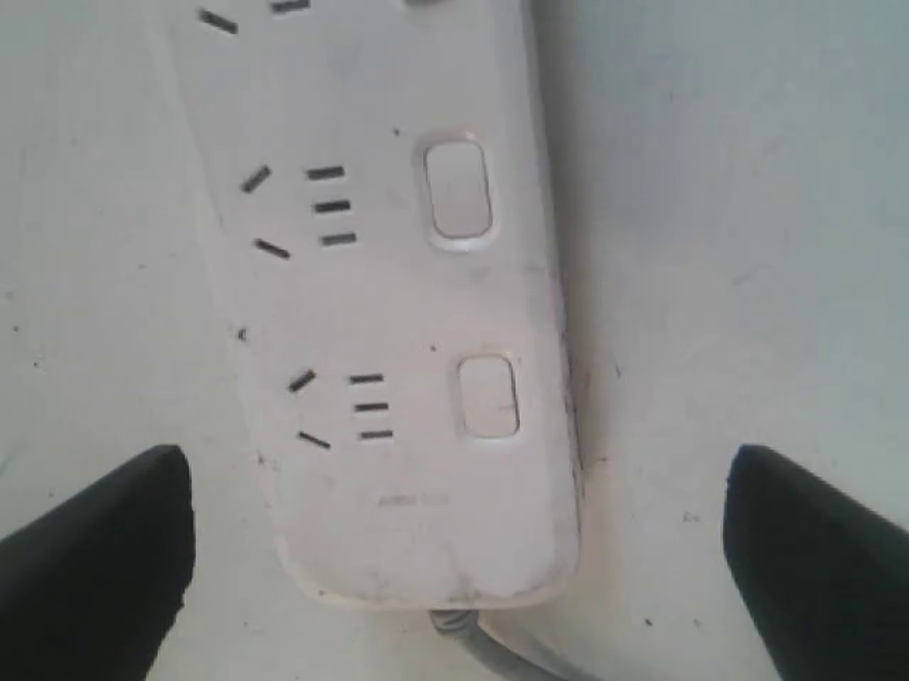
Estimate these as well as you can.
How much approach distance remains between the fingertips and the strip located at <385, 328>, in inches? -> 1.0
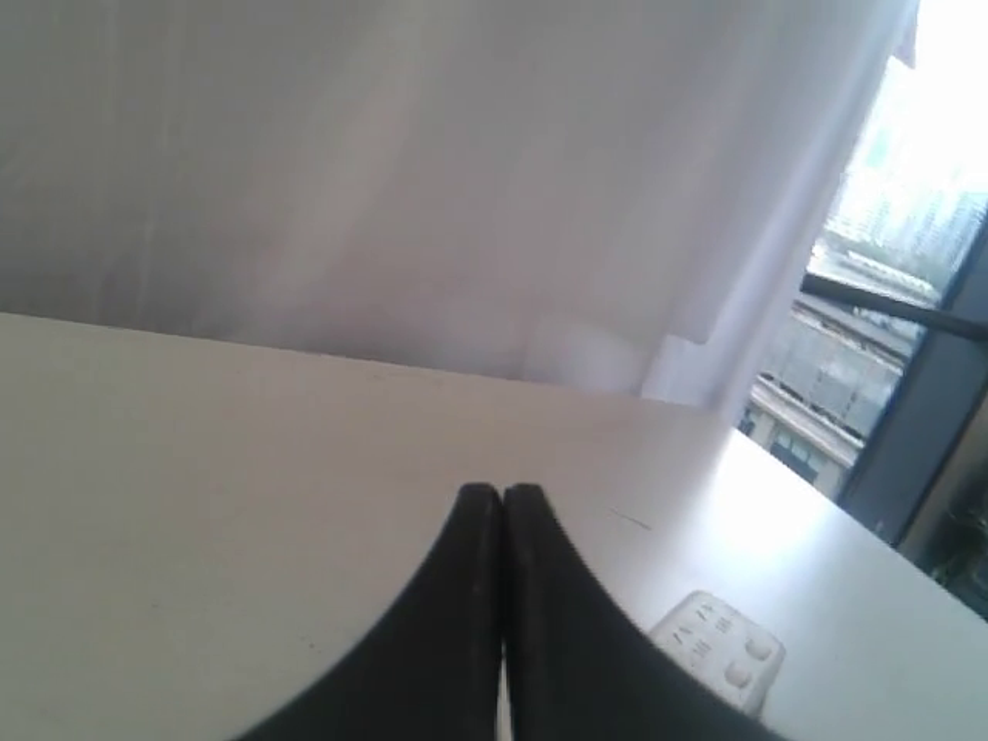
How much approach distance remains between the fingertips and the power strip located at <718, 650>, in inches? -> 9.8
